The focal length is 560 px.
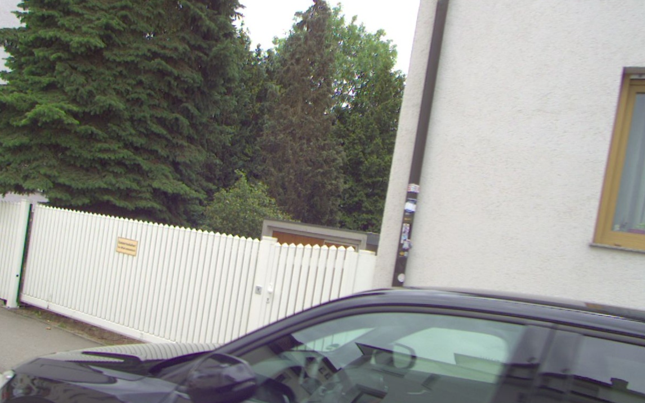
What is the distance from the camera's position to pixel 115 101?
29.0 ft

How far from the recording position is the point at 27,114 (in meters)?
8.04

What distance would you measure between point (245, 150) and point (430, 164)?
19.5 metres

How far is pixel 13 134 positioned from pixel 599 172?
8.27 m

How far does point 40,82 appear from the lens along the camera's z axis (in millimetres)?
8622

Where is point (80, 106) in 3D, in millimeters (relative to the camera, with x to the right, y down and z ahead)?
(-3913, -1484, 8737)

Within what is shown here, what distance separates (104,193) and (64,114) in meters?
1.33

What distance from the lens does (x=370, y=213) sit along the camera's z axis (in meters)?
28.4

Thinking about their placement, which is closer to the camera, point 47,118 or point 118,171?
point 47,118

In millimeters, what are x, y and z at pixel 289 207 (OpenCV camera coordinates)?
(-1165, 215, 18924)

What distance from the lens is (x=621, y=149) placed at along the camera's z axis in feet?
15.7

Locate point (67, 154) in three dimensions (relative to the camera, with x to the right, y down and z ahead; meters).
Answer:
(-4.11, -0.75, 8.63)

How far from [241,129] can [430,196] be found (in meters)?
20.4

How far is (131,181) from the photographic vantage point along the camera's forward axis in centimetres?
912

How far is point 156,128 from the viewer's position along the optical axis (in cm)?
948

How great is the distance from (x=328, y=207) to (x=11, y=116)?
11792 mm

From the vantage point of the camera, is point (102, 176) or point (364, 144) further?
point (364, 144)

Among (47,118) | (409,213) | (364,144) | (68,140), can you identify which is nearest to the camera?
(409,213)

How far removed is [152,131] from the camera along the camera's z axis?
9365 mm

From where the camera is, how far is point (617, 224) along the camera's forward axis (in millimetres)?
4758

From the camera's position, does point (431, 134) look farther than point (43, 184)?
No

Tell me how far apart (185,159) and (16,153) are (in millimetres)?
2797

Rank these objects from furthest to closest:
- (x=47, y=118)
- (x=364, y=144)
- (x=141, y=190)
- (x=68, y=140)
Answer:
1. (x=364, y=144)
2. (x=141, y=190)
3. (x=68, y=140)
4. (x=47, y=118)
